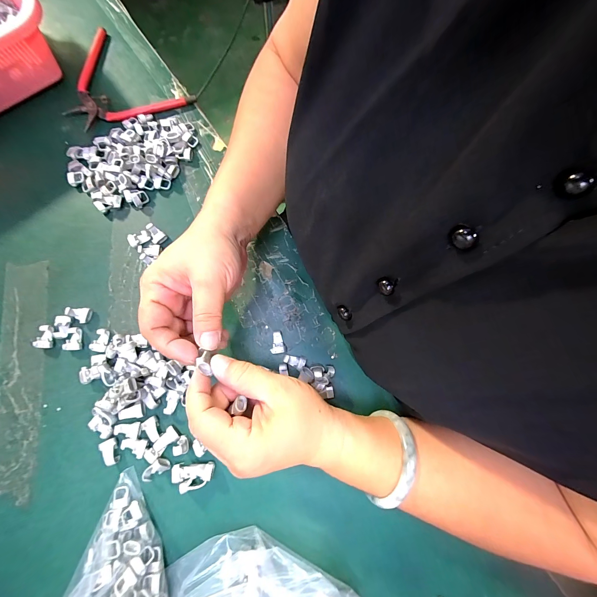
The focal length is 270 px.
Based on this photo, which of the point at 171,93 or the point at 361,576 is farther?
the point at 171,93

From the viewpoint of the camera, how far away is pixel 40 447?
262 millimetres

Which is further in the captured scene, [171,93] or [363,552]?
[171,93]

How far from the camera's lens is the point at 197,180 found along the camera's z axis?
320 millimetres

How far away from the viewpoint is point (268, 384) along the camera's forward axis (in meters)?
0.19

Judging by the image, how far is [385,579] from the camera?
24.2cm

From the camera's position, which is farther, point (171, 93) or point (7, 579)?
point (171, 93)

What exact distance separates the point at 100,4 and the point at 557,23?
20.88 inches

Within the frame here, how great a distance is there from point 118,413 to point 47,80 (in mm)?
392

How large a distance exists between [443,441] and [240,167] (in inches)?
11.15

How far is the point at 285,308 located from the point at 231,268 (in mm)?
92

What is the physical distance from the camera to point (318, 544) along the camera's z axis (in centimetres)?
24.7

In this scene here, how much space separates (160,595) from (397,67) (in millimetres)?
402

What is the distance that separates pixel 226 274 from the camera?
0.686ft

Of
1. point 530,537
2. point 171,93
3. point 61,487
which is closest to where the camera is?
point 530,537

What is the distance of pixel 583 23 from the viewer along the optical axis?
90mm

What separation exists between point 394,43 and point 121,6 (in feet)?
1.48

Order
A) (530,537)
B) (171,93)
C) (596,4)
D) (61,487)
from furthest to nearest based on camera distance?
(171,93) → (61,487) → (530,537) → (596,4)

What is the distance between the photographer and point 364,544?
0.25 meters

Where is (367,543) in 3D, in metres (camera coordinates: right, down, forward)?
(0.062, 0.221, 0.248)

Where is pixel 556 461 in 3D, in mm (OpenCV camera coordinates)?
(145, 91, 154)

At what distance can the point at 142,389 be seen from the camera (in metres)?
0.26

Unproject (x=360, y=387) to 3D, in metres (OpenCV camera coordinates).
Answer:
(0.062, 0.088, 0.273)
